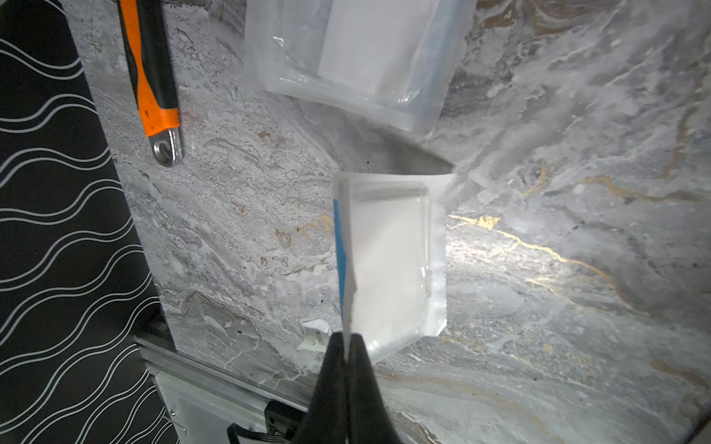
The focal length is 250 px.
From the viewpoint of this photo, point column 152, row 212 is 23 cm away.
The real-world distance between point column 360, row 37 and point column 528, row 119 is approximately 9 cm.
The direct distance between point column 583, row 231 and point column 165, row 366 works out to 47 cm.
